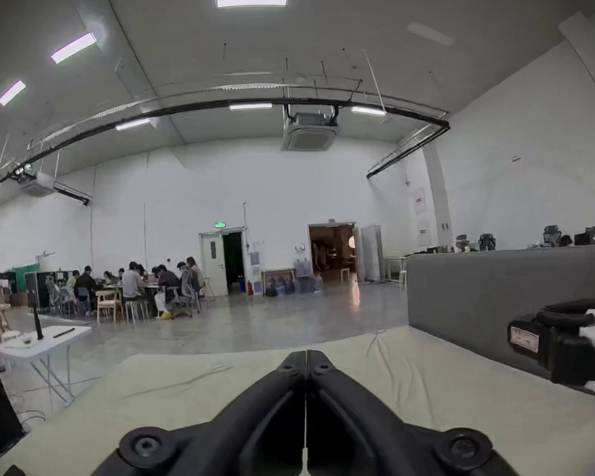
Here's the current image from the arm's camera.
Euclidean the surface at [119, 253]–the surface at [143, 416]	8.0 m
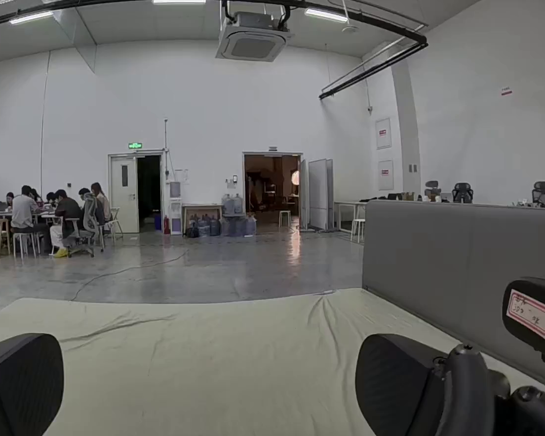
Euclidean the surface at [74, 31]–the surface at [3, 73]	3.4 m
